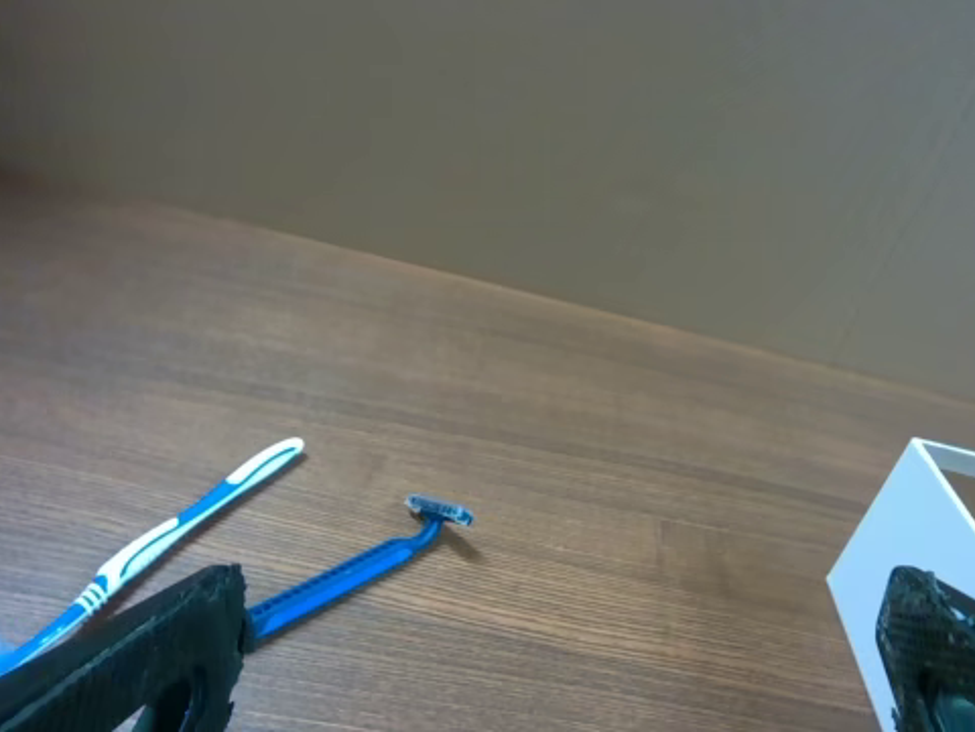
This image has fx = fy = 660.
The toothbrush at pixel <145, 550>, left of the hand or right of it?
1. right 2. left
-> 2
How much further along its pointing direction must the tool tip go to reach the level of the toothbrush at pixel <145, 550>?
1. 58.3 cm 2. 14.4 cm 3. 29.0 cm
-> 2
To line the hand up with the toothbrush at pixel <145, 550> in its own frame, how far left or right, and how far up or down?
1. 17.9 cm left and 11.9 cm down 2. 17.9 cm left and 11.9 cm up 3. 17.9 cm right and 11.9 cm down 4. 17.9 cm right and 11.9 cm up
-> 1
